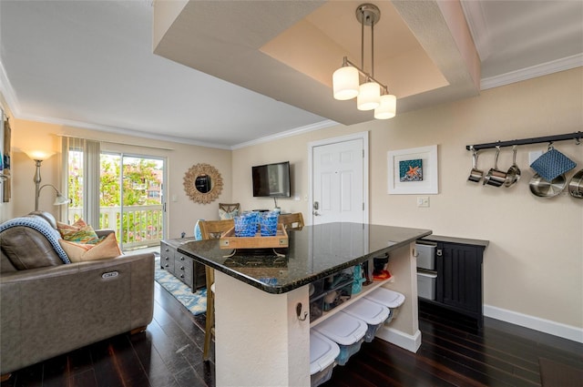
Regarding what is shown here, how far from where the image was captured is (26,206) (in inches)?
139

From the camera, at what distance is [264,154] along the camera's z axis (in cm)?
498

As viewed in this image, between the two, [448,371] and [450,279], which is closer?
[448,371]

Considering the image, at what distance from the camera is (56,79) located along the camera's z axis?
249 centimetres

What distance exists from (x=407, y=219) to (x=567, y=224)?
4.14 feet

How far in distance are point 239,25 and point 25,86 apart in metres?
2.98

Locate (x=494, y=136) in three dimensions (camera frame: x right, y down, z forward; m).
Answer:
(1.94, -0.55, 2.36)

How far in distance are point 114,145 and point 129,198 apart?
1025 millimetres

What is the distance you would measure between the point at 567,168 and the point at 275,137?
3819 mm

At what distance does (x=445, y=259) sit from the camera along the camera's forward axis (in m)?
2.35

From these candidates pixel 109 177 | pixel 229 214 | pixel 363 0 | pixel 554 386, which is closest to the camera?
pixel 554 386

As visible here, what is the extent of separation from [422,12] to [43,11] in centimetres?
228

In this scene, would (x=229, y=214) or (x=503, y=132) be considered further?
(x=229, y=214)

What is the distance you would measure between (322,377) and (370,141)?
2.76m

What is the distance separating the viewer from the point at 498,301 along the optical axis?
235cm

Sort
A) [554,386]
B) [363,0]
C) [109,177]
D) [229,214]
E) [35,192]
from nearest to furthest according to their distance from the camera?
[554,386], [363,0], [35,192], [109,177], [229,214]

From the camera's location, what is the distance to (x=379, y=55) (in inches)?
85.9

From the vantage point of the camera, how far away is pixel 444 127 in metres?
2.64

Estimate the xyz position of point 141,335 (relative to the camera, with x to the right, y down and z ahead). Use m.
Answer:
(-1.26, 1.20, 2.07)

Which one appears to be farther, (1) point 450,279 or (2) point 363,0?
(1) point 450,279

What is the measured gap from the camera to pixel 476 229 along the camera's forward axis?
246 centimetres

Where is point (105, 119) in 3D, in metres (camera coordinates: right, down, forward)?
(-2.86, -1.13, 3.78)

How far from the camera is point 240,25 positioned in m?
1.26
